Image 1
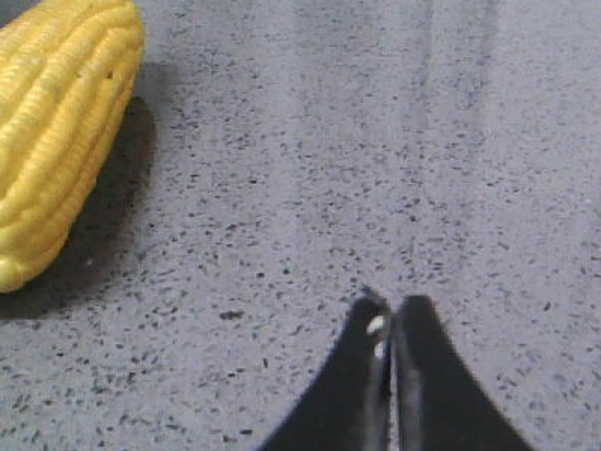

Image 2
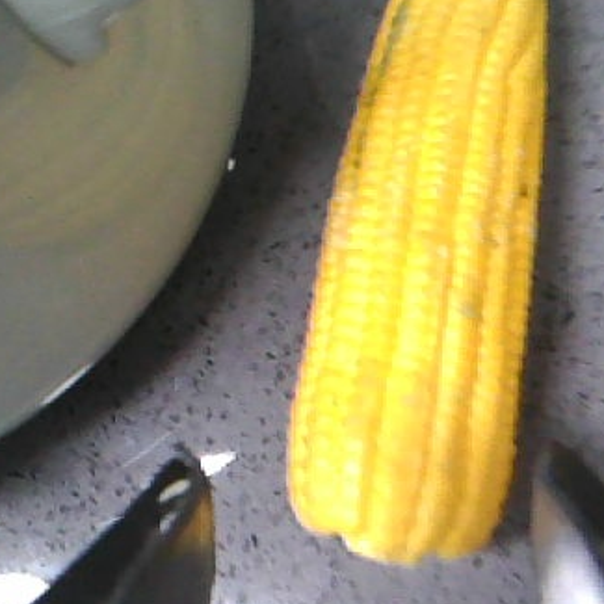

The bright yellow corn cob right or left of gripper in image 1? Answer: left
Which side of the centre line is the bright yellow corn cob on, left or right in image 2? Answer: right
